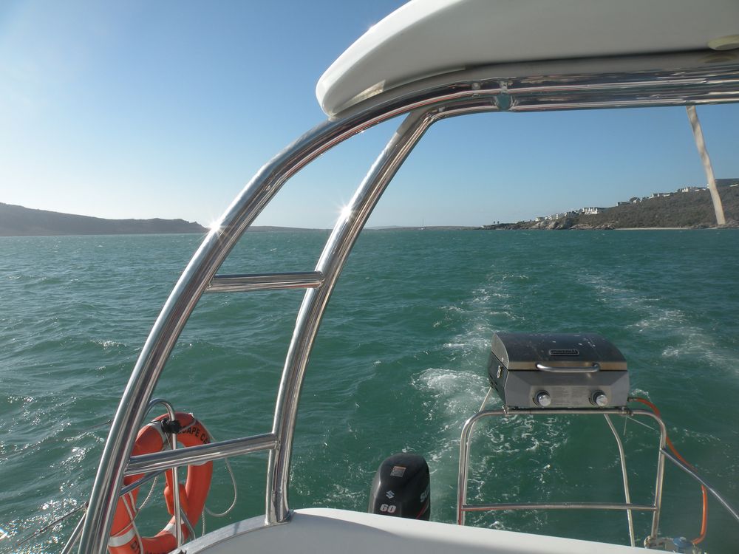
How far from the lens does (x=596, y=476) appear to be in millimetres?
4004

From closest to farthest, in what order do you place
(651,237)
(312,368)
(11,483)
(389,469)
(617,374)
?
(617,374), (389,469), (11,483), (312,368), (651,237)

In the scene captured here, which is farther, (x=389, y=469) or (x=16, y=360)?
(x=16, y=360)

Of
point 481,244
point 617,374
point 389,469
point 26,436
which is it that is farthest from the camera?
point 481,244

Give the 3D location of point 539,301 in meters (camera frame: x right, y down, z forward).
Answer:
(3.91, 0.57, 11.05)

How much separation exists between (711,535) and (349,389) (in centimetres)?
380

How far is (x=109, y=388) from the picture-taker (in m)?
6.25

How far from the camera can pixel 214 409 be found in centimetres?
552

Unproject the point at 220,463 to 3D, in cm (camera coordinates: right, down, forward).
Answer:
(-133, 166, 427)

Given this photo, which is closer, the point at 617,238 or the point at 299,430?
the point at 299,430

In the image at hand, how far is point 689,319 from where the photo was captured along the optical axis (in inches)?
383

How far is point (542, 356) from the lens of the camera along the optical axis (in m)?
1.33

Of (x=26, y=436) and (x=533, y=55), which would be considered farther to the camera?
(x=26, y=436)

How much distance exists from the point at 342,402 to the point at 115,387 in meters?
3.07

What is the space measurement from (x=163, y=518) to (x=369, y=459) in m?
1.72

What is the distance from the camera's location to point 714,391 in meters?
5.83

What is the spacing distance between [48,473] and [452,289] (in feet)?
34.8

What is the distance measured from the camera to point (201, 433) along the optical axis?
2.02 metres

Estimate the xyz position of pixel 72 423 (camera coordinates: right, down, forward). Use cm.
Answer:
(-319, 158, 516)

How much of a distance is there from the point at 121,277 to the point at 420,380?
18.5 m

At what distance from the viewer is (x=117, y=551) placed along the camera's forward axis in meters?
1.51

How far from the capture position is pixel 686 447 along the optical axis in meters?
4.59

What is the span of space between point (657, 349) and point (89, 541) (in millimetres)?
8428
